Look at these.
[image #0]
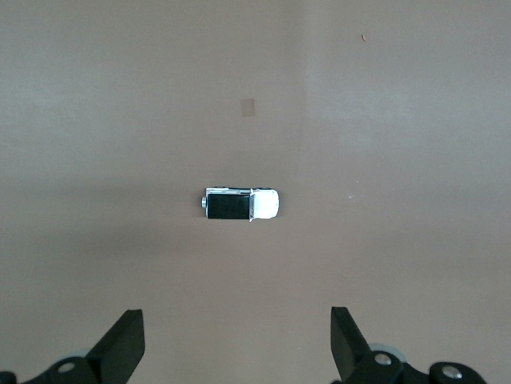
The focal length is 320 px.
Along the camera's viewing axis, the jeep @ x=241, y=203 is 0.530 metres out.
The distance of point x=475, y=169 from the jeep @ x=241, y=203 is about 0.451 metres.
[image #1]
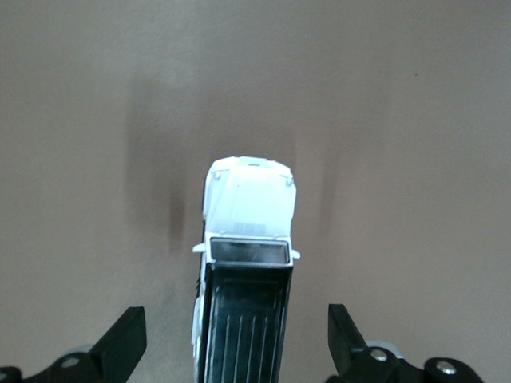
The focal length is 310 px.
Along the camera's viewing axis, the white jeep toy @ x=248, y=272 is 0.148 metres out.
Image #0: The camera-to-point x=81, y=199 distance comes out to 0.559 metres.
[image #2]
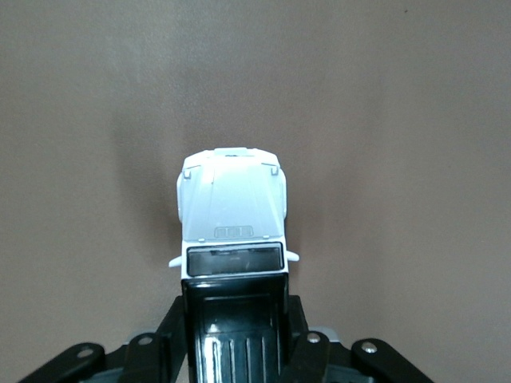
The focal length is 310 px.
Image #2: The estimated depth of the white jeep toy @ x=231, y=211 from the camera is 0.136 metres.
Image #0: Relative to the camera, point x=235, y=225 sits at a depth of 0.582 metres.
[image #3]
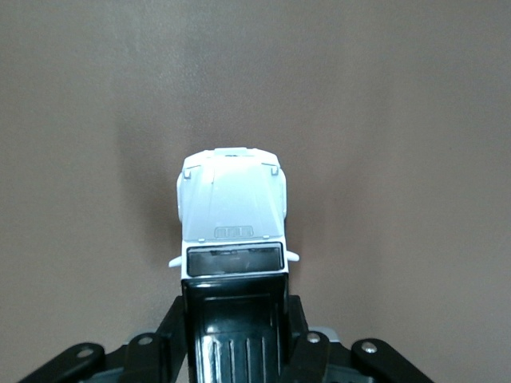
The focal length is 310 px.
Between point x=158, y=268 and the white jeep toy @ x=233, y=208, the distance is 0.064 metres.
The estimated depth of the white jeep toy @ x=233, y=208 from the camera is 0.136 metres.
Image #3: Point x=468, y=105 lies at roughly 0.173 metres from the camera.
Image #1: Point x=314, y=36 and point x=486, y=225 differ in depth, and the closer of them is point x=314, y=36.
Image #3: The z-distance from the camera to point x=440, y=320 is 0.187 metres.
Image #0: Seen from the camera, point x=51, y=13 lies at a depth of 0.511 metres.
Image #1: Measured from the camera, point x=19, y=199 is 0.177 metres away.
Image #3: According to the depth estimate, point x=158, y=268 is 0.168 metres from the camera.
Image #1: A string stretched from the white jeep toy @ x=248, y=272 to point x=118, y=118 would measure 0.116 metres.
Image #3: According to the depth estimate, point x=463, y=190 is 0.179 metres from the camera.
